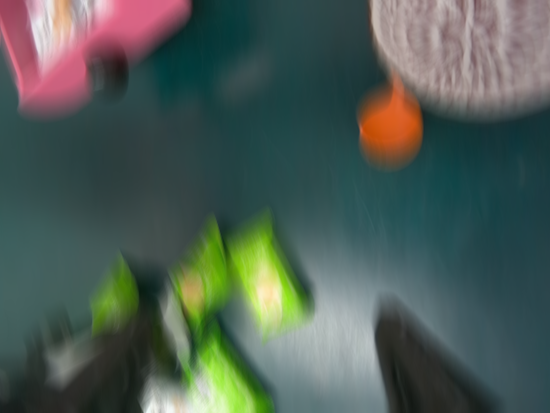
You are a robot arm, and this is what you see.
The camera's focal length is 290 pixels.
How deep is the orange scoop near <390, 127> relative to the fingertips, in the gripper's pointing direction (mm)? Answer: Approx. 140 millimeters.
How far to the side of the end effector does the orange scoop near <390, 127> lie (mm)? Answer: From here, 98 millimeters to the right.
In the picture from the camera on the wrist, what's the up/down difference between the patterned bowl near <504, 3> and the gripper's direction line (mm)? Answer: 92 millimeters up in the tool frame.
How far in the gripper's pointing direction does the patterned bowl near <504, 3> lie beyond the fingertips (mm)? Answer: Still 140 millimeters.
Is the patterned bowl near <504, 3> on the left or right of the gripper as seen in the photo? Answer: My answer: right.
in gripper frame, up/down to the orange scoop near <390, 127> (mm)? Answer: I'd say 16 millimeters up.
